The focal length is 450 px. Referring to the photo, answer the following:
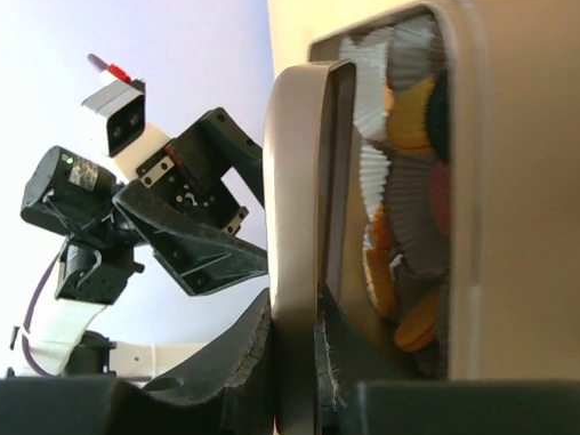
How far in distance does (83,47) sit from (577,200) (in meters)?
0.789

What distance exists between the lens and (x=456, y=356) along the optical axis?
14.2 centimetres

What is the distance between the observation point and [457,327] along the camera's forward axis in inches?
5.51

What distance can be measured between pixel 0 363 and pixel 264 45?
2.837ft

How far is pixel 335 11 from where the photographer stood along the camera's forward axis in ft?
1.314

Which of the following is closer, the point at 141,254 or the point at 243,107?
the point at 243,107

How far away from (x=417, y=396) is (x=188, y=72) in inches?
32.40

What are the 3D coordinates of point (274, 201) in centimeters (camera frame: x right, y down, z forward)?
(-0.3, -0.4, 10.4)

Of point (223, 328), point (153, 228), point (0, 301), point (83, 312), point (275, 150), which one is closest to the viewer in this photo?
point (275, 150)

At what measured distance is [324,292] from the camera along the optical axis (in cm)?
12.7

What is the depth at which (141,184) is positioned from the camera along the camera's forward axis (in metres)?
0.330

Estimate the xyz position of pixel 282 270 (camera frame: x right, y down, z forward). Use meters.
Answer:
(-0.002, 0.012, 0.107)

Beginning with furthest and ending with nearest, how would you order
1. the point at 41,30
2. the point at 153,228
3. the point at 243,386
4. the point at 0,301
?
the point at 0,301 → the point at 41,30 → the point at 153,228 → the point at 243,386

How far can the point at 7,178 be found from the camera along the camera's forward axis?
0.815 metres

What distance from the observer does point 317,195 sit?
10.3 cm

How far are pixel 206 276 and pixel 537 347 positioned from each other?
0.250 metres

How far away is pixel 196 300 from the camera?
1021 mm

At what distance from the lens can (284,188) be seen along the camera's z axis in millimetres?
102

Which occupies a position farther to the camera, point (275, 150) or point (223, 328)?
point (223, 328)

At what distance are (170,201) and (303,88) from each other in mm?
276

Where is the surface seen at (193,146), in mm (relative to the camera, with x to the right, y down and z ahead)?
(-79, -58, 378)

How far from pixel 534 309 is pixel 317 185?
0.298ft

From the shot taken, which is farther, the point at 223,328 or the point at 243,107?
the point at 223,328
